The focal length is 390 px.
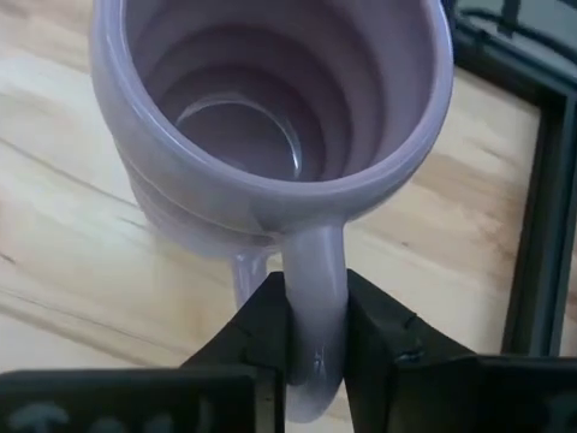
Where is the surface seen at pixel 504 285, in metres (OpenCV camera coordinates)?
(0.134, 0.043, 0.248)

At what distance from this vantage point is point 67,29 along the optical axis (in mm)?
211

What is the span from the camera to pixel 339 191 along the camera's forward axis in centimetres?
8.6

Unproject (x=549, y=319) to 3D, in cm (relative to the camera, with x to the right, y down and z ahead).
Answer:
(15.1, 6.0, 23.2)

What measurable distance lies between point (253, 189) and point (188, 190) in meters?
0.016

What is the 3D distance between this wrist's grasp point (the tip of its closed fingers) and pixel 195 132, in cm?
8.8

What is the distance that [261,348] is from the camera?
64 mm

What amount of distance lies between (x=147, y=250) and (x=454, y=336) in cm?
18.1

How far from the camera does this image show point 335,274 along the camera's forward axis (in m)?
0.086

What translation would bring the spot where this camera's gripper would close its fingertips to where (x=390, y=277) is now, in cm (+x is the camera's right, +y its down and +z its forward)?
(5.4, 1.6, 12.0)

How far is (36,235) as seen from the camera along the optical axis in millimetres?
185

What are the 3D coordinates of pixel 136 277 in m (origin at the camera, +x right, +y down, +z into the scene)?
(-0.077, 0.031, 0.193)

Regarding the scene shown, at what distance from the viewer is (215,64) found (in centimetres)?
14.6

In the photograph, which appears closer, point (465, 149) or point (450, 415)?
point (450, 415)

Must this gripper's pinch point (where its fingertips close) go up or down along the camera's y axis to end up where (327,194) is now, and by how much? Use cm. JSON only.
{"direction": "up", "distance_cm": 2.4}

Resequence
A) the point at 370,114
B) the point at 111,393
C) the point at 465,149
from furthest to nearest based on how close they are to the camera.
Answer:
the point at 465,149
the point at 370,114
the point at 111,393

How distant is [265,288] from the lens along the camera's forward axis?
9.2 centimetres

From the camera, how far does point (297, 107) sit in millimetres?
164

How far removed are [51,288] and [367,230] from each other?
0.171m

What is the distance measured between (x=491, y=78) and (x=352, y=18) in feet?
0.646

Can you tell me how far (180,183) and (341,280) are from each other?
4.2 centimetres

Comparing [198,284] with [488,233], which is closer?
[198,284]

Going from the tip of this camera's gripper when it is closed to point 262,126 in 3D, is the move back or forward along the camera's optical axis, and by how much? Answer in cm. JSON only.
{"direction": "forward", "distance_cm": 6.2}

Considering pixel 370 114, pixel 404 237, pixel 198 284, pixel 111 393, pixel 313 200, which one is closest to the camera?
pixel 111 393

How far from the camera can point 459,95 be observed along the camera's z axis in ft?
0.889

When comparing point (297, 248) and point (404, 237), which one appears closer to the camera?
point (297, 248)

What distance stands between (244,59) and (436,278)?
0.169 metres
